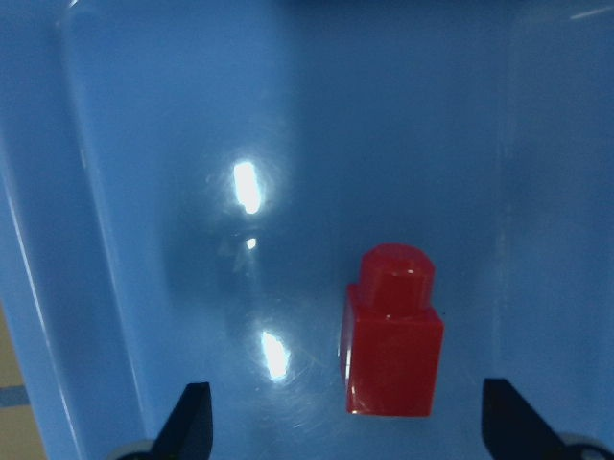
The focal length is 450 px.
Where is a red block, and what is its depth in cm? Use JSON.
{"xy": [393, 328], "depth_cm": 16.8}
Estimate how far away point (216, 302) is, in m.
0.20
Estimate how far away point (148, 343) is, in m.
0.21
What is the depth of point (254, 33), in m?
0.17
